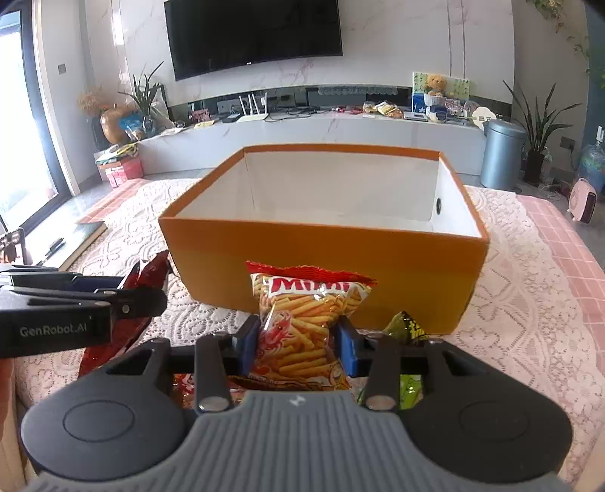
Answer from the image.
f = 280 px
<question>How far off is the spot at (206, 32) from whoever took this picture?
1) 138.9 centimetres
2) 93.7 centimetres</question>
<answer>1) 138.9 centimetres</answer>
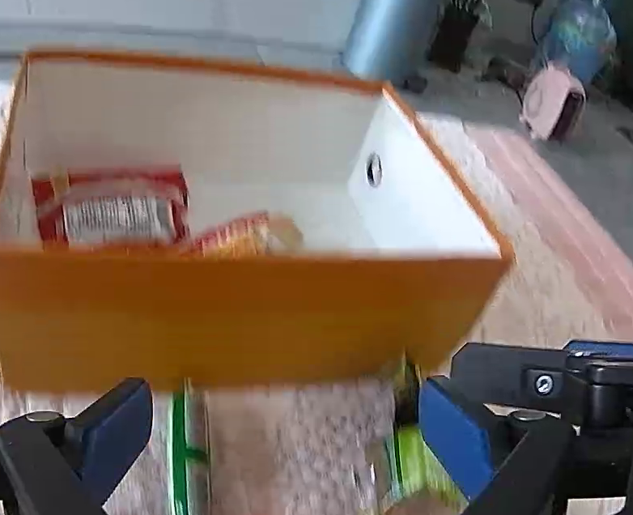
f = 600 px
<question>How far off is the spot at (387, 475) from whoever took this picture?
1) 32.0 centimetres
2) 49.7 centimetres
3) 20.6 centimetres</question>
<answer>1) 32.0 centimetres</answer>
